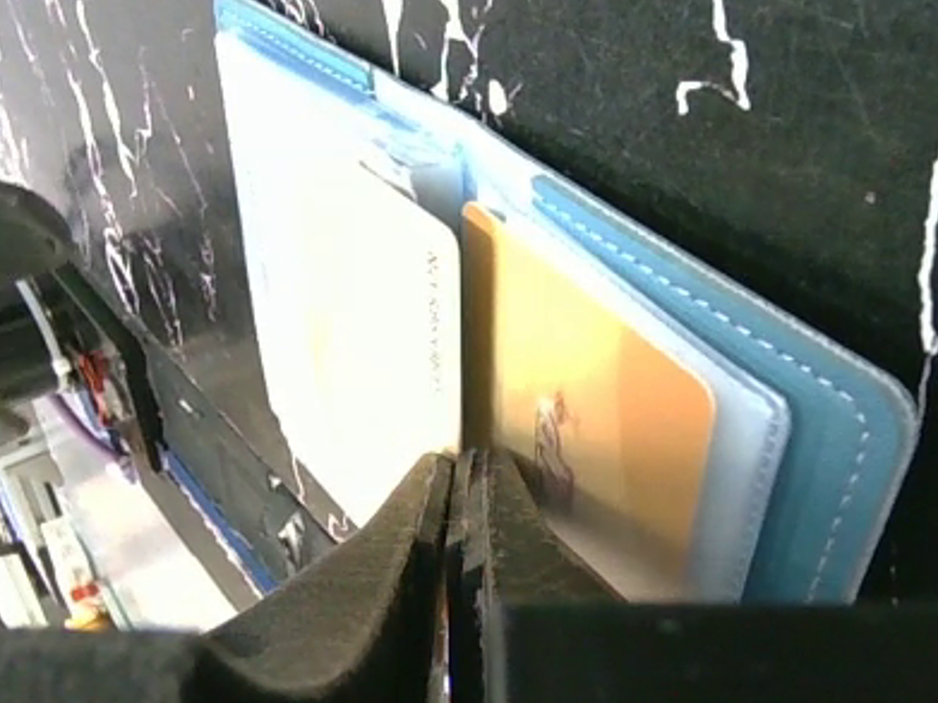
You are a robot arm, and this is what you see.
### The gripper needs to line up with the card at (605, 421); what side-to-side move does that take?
Looks like 2.0 cm right.

